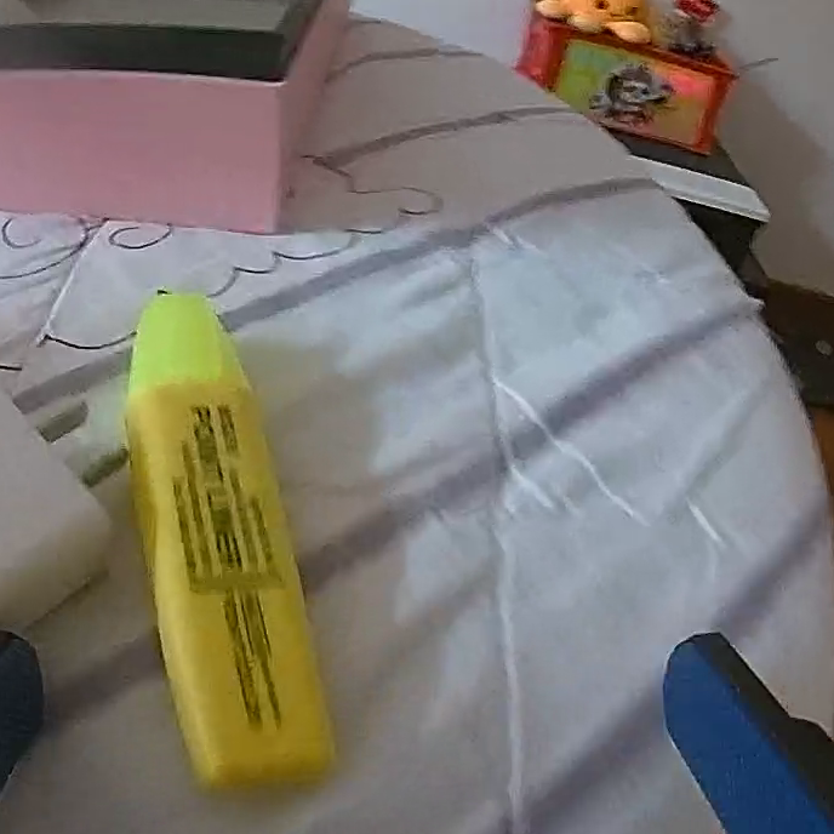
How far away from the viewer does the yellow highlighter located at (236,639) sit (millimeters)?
I'd estimate 106 mm.

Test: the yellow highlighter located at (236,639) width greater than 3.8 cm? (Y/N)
N

